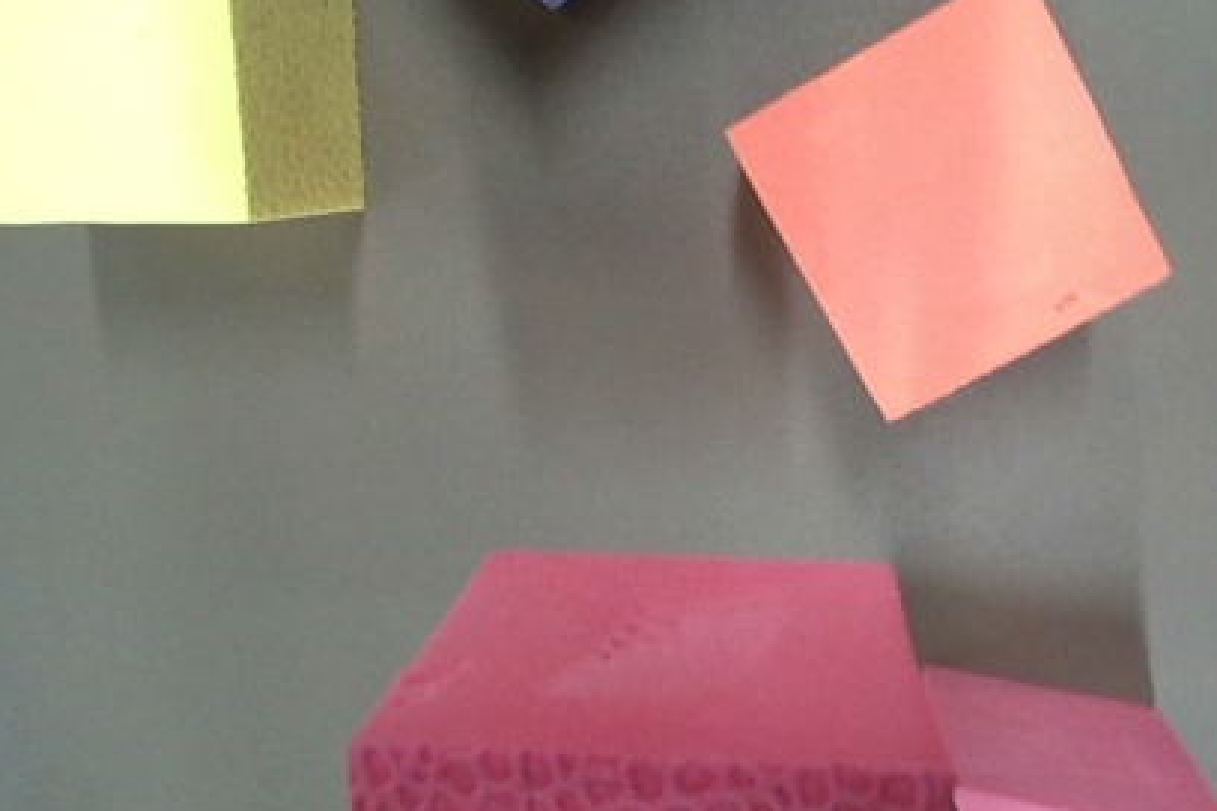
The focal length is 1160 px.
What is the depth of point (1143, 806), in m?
0.236
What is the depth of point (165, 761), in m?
0.303
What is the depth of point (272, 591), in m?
0.293
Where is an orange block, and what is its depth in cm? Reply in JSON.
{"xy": [944, 186], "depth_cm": 20.7}
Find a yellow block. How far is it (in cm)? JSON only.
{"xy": [132, 52], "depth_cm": 20.9}
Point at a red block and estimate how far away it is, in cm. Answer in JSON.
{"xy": [651, 791], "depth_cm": 11.2}
